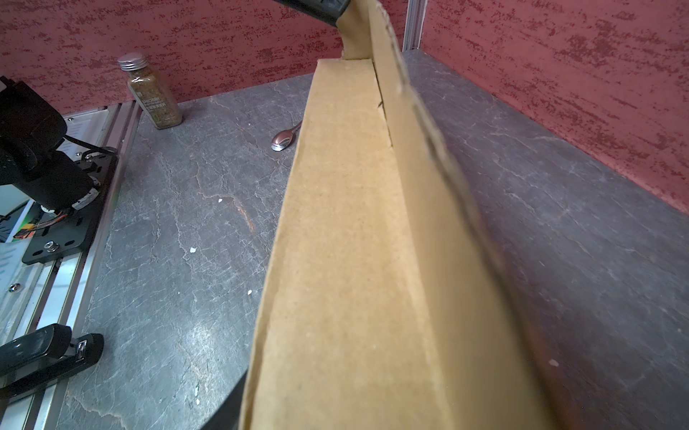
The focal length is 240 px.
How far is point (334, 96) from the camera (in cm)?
16.3
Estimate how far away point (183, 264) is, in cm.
29.9
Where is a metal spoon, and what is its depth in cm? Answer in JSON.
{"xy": [283, 139], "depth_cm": 43.7}
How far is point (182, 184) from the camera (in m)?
0.386
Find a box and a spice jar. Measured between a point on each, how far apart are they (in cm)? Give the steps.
Box: pixel (388, 341), depth ~ 6.3 cm
Spice jar: pixel (154, 97), depth ~ 44.3 cm
Difference in the image plane ~ 42.1 cm
Depth difference = 44.3 - 6.3 = 38.0 cm
Straight-line distance = sqrt(difference in the image plane**2 + depth difference**2) = sqrt(42.1**2 + 38.0**2) = 56.7 cm
